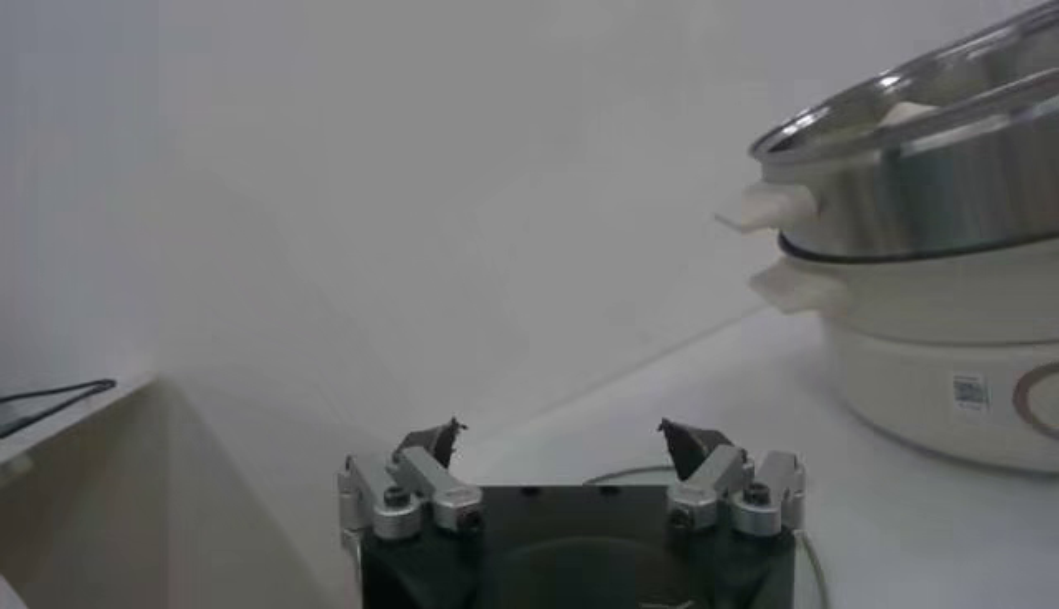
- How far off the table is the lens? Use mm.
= 280
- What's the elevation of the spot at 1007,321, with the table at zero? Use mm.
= 113
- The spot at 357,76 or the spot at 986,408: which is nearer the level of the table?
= spot at 986,408
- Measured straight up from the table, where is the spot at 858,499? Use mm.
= 0
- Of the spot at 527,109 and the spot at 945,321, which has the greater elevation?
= spot at 527,109
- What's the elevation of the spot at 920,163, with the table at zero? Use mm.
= 201
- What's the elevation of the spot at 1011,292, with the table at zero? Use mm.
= 129
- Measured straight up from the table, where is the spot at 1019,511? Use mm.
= 0
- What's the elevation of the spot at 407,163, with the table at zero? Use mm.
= 339
